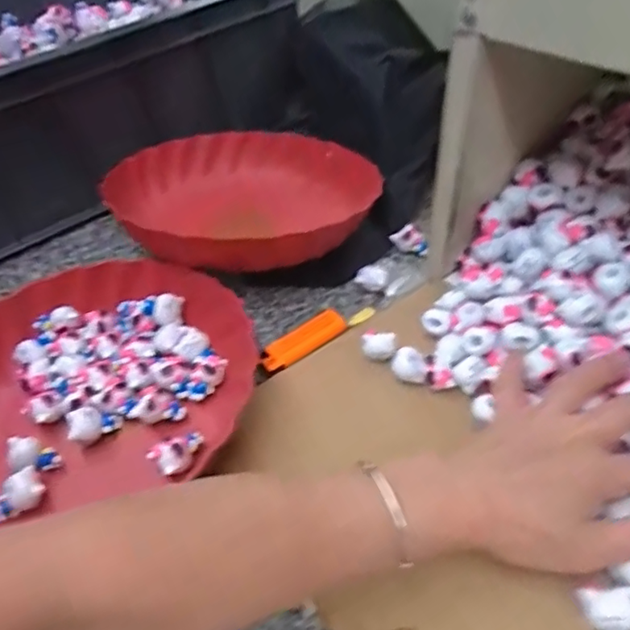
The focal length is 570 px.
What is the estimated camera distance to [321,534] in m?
0.267

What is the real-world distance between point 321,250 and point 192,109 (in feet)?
0.929

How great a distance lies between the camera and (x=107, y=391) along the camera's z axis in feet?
1.399

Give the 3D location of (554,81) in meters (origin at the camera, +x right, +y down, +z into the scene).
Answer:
(0.185, -0.180, 0.438)

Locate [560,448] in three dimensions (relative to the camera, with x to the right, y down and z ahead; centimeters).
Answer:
(13.7, 7.4, 31.7)

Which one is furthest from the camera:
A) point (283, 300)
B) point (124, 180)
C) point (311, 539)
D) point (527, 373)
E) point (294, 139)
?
point (294, 139)

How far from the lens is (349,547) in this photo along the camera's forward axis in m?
0.268

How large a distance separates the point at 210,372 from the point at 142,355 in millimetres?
62

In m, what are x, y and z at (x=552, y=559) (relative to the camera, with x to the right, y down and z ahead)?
(0.123, 0.127, 0.295)

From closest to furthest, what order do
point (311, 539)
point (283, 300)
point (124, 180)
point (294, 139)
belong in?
point (311, 539) < point (283, 300) < point (124, 180) < point (294, 139)

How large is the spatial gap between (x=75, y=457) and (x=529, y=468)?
30.2cm

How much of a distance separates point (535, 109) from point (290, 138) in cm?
26.5

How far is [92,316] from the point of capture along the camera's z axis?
48.5cm

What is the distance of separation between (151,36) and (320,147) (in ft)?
0.640

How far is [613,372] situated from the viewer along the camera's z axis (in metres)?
0.357

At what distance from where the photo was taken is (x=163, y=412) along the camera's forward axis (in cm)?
41.3

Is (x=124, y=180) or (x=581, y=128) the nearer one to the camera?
(x=581, y=128)

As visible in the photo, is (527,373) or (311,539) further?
(527,373)

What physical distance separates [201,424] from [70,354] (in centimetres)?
12.8

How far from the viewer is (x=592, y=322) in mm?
396

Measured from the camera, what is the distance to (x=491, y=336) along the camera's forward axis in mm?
410

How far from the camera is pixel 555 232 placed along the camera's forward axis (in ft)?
1.411

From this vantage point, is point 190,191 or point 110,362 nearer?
point 110,362
